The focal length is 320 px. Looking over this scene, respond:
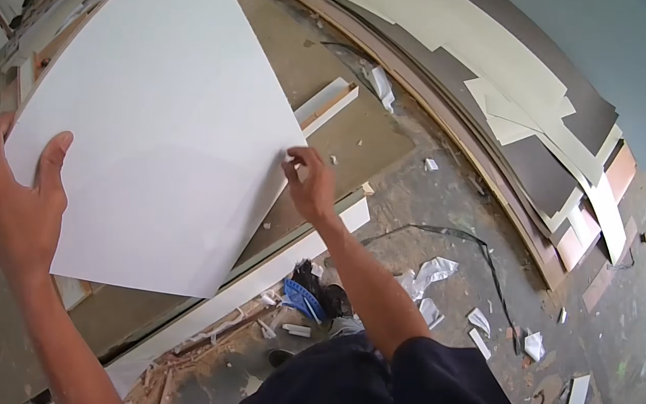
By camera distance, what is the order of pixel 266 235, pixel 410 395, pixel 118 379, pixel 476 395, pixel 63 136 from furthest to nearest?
pixel 118 379 > pixel 266 235 > pixel 410 395 > pixel 476 395 > pixel 63 136

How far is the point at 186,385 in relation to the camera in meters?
1.217

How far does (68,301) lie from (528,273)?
1815mm

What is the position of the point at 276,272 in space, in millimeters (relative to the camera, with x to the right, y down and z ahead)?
(-196, 297, 1318)

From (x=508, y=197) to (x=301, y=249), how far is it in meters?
1.016

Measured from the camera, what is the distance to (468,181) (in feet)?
4.758

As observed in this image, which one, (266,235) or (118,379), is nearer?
(266,235)

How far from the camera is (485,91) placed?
146.9 centimetres

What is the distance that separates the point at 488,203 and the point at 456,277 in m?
0.403

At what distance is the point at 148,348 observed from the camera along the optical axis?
1.171 meters

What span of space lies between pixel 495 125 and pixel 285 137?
1.331 meters

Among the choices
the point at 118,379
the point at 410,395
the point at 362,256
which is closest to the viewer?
the point at 410,395

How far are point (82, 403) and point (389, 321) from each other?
380 millimetres

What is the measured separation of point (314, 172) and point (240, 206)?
0.443 feet

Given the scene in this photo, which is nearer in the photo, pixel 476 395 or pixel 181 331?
pixel 476 395

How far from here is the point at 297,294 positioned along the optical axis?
132.0cm

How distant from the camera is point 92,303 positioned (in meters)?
0.584

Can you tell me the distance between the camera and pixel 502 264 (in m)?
1.326

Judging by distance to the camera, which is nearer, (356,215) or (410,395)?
(410,395)

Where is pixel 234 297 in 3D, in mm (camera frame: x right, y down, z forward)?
(-373, 408, 1280)

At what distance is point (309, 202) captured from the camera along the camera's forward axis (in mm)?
519

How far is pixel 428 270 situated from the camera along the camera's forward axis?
132.5cm

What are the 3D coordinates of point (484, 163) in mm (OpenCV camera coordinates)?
(786, -202, 1394)
